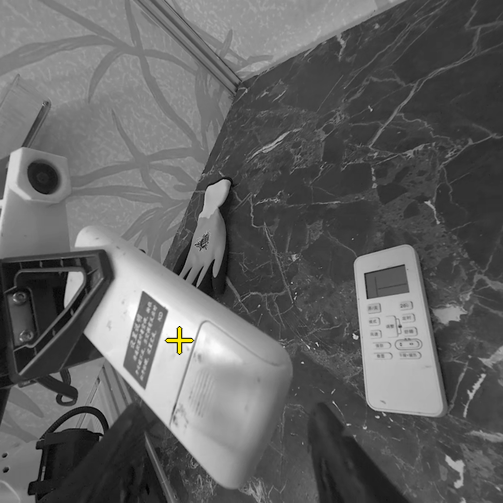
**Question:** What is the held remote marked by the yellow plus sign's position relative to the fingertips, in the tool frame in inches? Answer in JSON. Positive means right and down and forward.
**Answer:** {"right_in": -0.6, "down_in": -0.4, "forward_in": 0.9}

